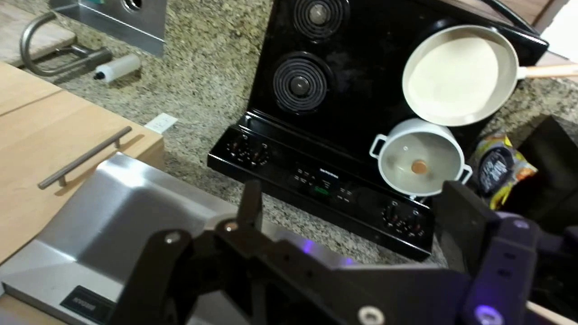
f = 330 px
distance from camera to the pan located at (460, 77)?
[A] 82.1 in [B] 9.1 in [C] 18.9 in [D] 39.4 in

[D] 39.4 in

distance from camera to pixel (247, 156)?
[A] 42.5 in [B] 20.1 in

[A] 42.5 in

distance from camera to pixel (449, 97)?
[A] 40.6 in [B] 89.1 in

[A] 40.6 in

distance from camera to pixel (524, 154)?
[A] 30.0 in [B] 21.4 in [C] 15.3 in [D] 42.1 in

[D] 42.1 in

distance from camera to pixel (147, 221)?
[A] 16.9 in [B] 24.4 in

[A] 16.9 in

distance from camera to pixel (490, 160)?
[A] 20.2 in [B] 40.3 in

[B] 40.3 in

